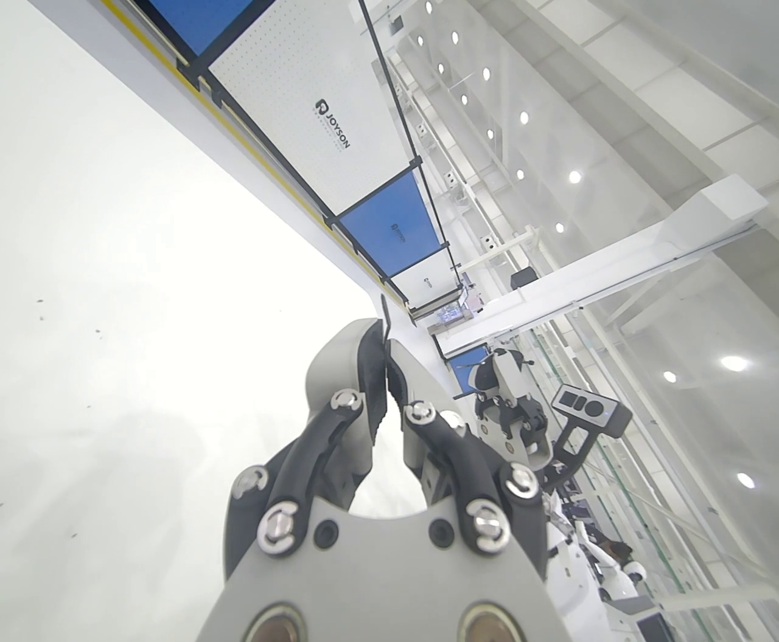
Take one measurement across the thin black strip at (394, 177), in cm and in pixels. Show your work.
True size: about 70.1 cm
Edges: (347, 213), (420, 158)
Size in pixels = sqrt((420 - 347)^2 + (213 - 158)^2) = 91 px
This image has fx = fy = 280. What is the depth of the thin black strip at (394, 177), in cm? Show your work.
Depth = focal length * true size / size in pixels = 280 * 70.1 / 91 = 215.7 cm
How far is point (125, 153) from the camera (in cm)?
24.9
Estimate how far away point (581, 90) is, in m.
2.998
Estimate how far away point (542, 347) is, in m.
4.961
